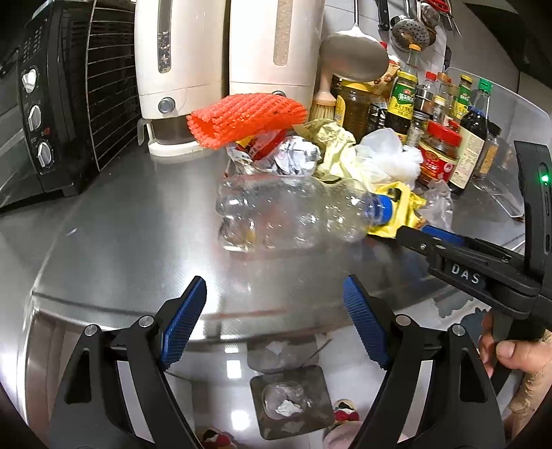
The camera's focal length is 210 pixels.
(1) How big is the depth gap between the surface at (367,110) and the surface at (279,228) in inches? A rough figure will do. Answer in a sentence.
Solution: Relative to the surface at (279,228), the surface at (367,110) is further back by 7 in.
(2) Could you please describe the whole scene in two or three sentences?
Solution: A clear plastic bottle lies on its side on a dark, glossy worktop, with crumpled foil, plastic and a wavy orange item behind it. Tall white appliances and a black oven-like appliance stand at the back and left, while jars, bottles and hanging metal utensils are on the right. Two black gripper fingers reach in from the bottom, and a person's hand holds a black device at the right edge.
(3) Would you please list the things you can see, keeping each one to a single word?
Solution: Bottle, foil, wrappers, jars, ladle, oven, worktop, gripper, hand, floor
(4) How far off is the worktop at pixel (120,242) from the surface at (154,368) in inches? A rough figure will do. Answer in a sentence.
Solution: The estimated distance from the worktop at pixel (120,242) to the surface at (154,368) is 7 in.
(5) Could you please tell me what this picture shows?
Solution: It shows a dark, shiny worktop with an empty clear plastic bottle, crumpled wrappers and foil, jars and bottles, and kitchen appliances, with black gripper fingers in the foreground.
